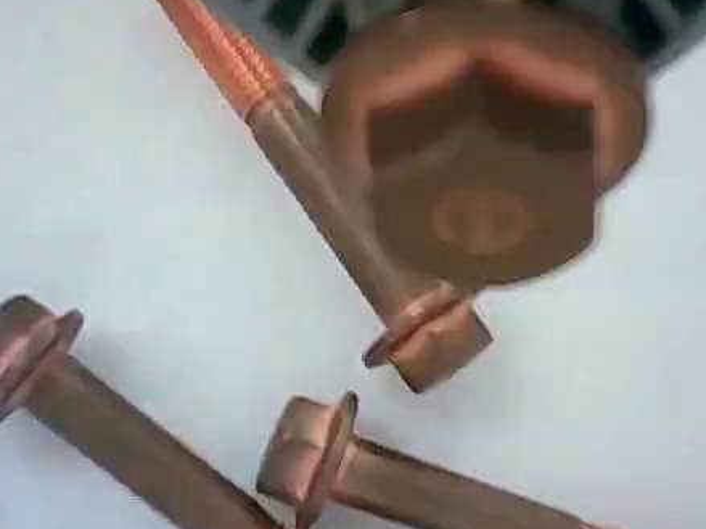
Operator: Based on this photo, what's the distance between the point at [12, 61] and the point at [335, 335]?
A) 139 mm B) 457 mm C) 307 mm D) 207 mm
Robot: A) 139 mm
Operator: What depth does the camera see the point at [362, 320] at?
A) 242 mm B) 422 mm C) 139 mm D) 735 mm
Robot: A) 242 mm
Operator: Camera-to-point at [118, 60] range?
A) 230 mm B) 467 mm C) 113 mm
Robot: A) 230 mm
Operator: Determine whether the point at [12, 61] is located at a distance greater than 600 mm from the camera.
A) No B) Yes
Robot: A) No
Operator: How much distance separates the camera from the point at [335, 335]?
A) 243 mm B) 516 mm
Robot: A) 243 mm
Operator: what is distance of the point at [595, 270] to the camera
A) 238 mm B) 418 mm C) 732 mm
Robot: A) 238 mm
Operator: Compute the depth of the point at [39, 105] in camera coordinates.
A) 232 mm B) 149 mm
Robot: A) 232 mm
